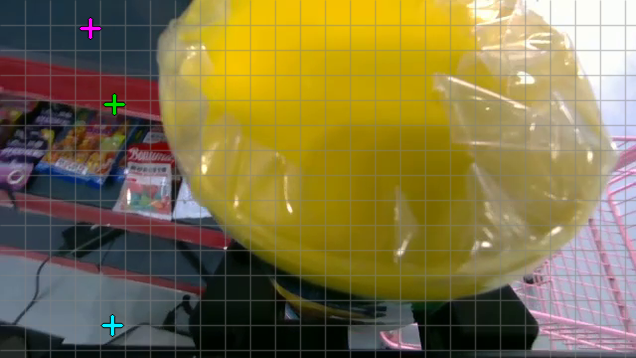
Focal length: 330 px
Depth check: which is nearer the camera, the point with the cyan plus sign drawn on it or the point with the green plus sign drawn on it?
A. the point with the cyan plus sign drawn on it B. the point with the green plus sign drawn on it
B
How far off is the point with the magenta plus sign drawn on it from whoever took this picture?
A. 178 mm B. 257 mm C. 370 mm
C
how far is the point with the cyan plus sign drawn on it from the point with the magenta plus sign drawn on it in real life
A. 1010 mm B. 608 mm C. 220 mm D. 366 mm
A
